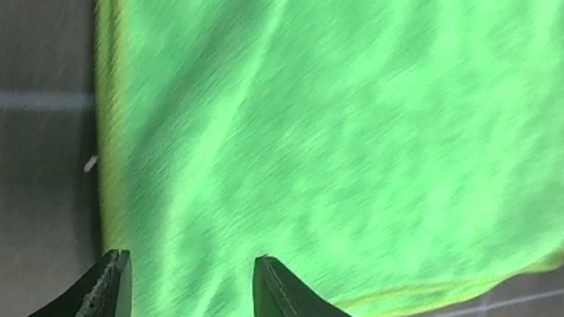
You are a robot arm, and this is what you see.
Whether the green towel at column 358, row 58 is to the gripper's right.
Yes.
Estimate how much forward motion is left before the fingertips come level with the green towel at column 358, row 58. Answer in a sentence.
The gripper's remaining advance to be level with the green towel at column 358, row 58 is 0.094 metres.
